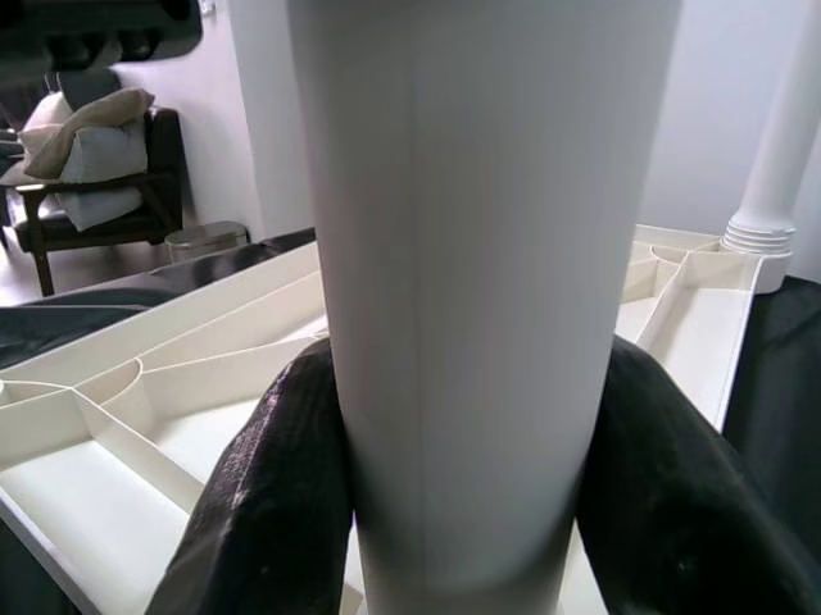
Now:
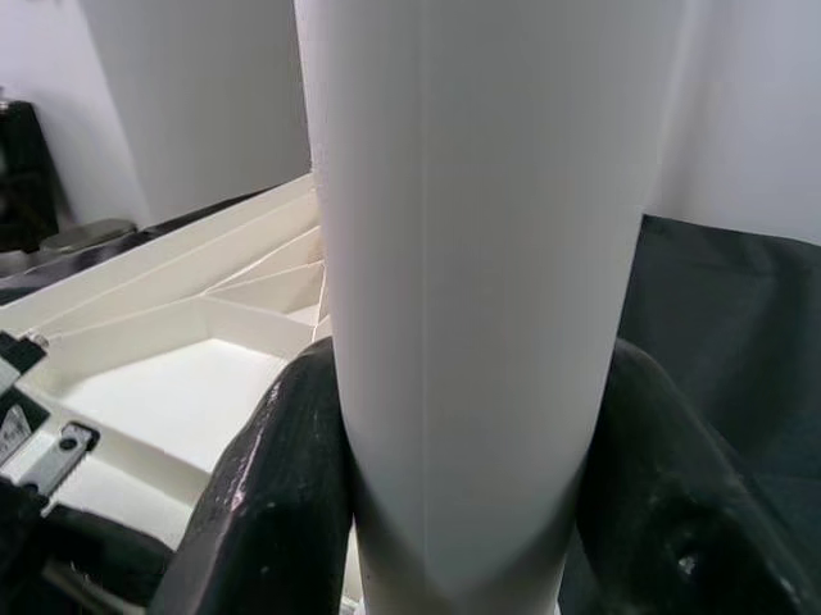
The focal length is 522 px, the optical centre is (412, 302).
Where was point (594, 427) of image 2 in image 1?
on the gripper
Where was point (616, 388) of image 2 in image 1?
on the gripper
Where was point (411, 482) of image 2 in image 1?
moved
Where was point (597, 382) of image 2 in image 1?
on the gripper
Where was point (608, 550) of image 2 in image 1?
on the gripper
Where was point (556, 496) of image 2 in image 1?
on the gripper
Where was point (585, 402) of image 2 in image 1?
on the gripper
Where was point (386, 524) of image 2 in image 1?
on the gripper
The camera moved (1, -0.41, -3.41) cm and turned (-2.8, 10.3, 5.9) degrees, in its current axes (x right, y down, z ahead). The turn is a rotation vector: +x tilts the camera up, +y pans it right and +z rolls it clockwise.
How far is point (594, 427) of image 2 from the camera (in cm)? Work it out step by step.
In image 1: it moves with the camera, so can't triangulate
Estimated depth: about 6.6 cm
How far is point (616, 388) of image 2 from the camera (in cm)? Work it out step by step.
In image 1: it moves with the camera, so can't triangulate
Estimated depth: about 6.5 cm
